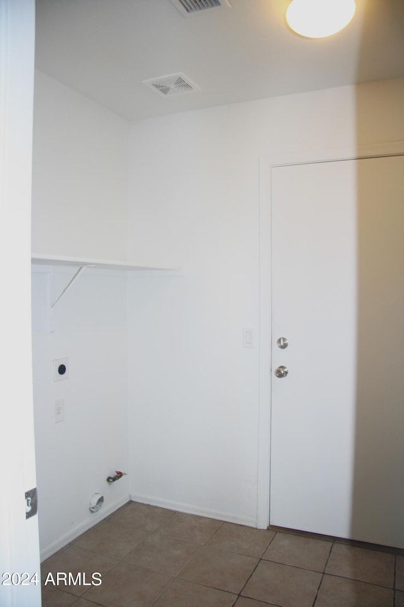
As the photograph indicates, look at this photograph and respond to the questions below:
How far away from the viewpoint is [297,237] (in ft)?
8.48

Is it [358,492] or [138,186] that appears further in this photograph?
[138,186]

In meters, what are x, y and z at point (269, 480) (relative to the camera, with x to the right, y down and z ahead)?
(0.41, 1.06, 2.67)

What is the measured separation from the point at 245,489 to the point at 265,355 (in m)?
0.84

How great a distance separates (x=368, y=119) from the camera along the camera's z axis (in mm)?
2426

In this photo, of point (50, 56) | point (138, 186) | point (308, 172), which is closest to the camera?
point (50, 56)

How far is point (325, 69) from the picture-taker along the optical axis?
7.38 feet

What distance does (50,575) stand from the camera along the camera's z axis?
2.21 meters

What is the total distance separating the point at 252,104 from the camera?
105 inches

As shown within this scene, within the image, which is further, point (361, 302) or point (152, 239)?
point (152, 239)

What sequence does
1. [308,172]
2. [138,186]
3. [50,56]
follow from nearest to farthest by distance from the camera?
[50,56], [308,172], [138,186]

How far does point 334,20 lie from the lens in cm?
172

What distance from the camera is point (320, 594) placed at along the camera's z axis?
81.0 inches

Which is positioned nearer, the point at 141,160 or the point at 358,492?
the point at 358,492

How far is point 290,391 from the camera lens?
262 centimetres

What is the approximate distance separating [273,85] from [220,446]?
84.4 inches

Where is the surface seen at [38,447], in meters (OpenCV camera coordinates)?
(-0.85, 0.75, 2.31)

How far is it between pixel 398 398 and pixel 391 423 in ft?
0.48

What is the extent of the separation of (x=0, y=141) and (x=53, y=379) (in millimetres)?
1788

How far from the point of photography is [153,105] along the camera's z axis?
107 inches

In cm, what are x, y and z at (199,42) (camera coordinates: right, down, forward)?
(-1, -117, 199)

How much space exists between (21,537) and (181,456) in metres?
2.11

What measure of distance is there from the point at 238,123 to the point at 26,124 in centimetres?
205
